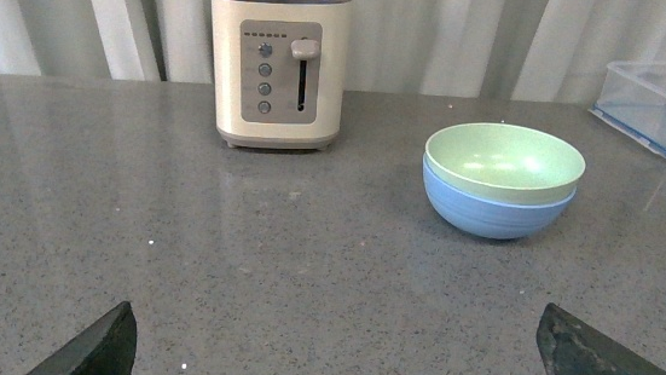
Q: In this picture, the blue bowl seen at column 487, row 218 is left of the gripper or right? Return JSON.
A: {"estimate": "right"}
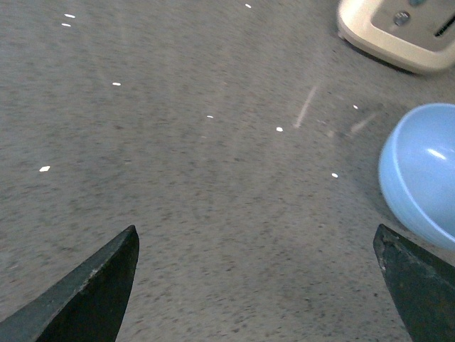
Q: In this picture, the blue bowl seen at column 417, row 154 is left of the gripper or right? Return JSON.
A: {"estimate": "right"}
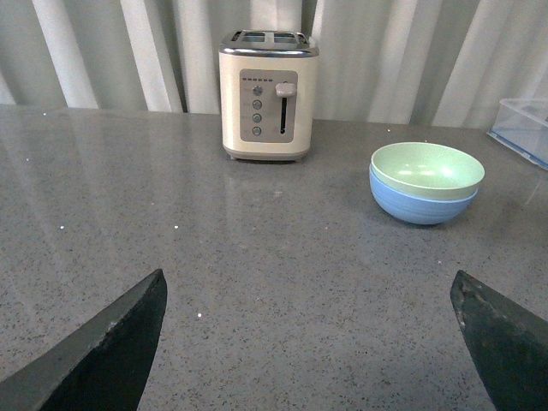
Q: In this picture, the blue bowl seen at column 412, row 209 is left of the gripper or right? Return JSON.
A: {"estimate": "right"}
